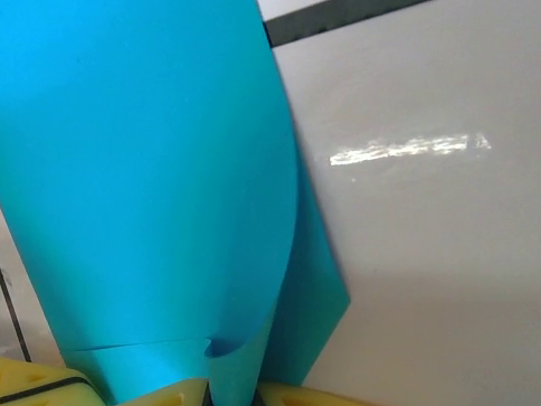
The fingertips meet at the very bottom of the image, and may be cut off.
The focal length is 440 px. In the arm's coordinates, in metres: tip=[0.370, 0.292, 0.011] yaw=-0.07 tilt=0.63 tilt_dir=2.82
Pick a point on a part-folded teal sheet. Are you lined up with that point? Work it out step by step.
Part-folded teal sheet: at (119, 91)
Spot straight below the gripper: (236, 398)
Offset right in the picture: about -0.025 m
Offset up in the picture: about 0.062 m
Picture right, in the arm's axes = (cos(yaw), sin(yaw)) = (cos(-0.07), sin(-0.07)) = (0.998, -0.070)
Picture up, in the arm's axes = (-sin(yaw), cos(yaw)) = (0.070, 0.998)
Move = offset right * picture right + offset up * picture up = -0.025 * (0.998, -0.070) + 0.062 * (0.070, 0.998) = (-0.021, 0.064) m
New position = tip + move = (0.370, 0.292) + (-0.021, 0.064) = (0.349, 0.356) m
Distance to move = sqrt((-0.021)^2 + 0.064^2) = 0.067 m
Lined up (within 0.02 m)? 0.067 >= 0.02, so no
